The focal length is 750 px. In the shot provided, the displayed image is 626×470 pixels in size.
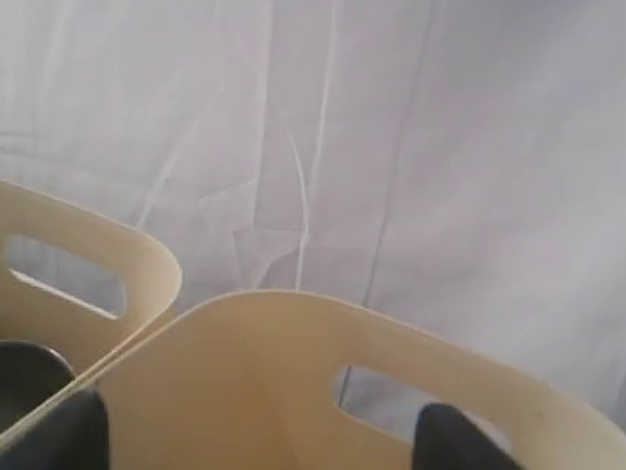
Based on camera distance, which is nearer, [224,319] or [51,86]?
[224,319]

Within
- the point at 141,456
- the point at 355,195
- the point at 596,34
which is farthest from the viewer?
the point at 355,195

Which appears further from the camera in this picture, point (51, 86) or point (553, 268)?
point (51, 86)

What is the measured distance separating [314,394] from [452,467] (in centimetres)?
24.5

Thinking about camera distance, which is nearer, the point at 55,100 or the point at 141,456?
the point at 141,456

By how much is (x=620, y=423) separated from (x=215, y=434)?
27.4 cm

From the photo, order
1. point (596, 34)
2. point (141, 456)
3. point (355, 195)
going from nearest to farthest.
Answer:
point (141, 456)
point (596, 34)
point (355, 195)

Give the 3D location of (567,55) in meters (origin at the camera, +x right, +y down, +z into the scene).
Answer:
(0.134, -0.095, 0.415)

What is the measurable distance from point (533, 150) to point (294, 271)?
190 mm

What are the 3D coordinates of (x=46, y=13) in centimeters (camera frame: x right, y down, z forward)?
(-20.1, -16.8, 56.3)

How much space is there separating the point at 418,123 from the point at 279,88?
0.319ft

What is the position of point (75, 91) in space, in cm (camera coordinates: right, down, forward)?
(-18.4, -11.2, 57.9)

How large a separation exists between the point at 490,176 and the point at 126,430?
276 millimetres

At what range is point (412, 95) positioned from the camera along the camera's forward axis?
46.0 centimetres

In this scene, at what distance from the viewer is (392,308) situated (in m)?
0.52

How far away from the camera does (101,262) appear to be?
364 millimetres

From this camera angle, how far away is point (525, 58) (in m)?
0.42

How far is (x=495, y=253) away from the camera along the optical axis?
47.2cm

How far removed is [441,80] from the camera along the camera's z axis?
0.45 metres

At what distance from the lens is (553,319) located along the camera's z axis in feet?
1.54

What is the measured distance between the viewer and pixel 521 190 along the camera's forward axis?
0.45m

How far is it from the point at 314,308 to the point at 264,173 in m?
0.22

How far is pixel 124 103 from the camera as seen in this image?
562 millimetres
